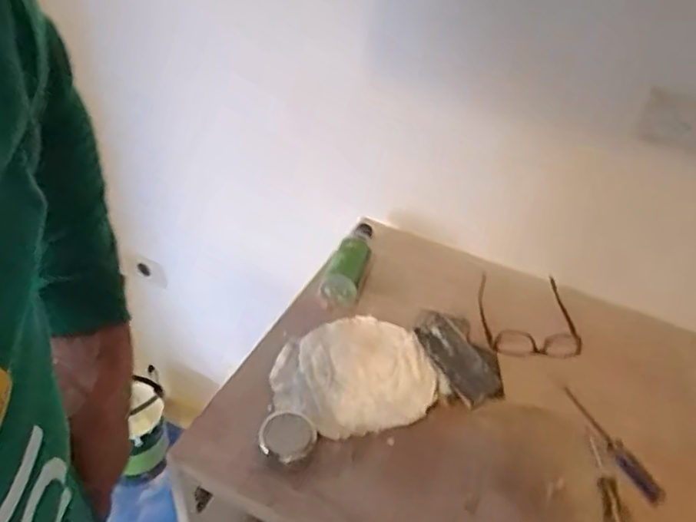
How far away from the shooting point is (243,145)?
1037mm

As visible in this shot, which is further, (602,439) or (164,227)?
(164,227)

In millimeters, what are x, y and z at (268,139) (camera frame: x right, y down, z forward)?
(-134, -205, 1006)

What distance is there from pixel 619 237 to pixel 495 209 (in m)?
0.182

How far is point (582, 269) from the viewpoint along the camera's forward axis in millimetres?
948

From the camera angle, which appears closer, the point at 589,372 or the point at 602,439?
the point at 602,439

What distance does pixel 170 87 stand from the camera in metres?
0.982

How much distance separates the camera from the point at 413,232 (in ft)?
3.462

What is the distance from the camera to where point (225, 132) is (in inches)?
40.07

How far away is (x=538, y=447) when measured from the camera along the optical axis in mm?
745

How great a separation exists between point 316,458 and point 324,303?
0.256m

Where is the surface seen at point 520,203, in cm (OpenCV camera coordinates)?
(26.0, -8.8, 90.3)

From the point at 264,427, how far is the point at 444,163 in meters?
0.468

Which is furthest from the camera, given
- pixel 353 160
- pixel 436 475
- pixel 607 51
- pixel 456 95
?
pixel 353 160

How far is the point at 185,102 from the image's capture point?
3.249 ft

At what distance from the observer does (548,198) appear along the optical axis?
870 millimetres

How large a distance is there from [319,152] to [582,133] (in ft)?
1.435

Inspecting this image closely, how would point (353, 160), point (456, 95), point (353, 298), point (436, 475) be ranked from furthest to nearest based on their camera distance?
point (353, 160) > point (353, 298) > point (456, 95) > point (436, 475)

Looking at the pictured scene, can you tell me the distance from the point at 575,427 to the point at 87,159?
653 millimetres

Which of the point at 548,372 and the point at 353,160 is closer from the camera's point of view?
the point at 548,372

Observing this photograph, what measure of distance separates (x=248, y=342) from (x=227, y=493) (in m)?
0.596

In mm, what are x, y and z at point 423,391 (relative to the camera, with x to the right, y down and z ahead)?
(99, 170, 781)

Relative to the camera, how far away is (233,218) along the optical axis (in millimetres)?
1151
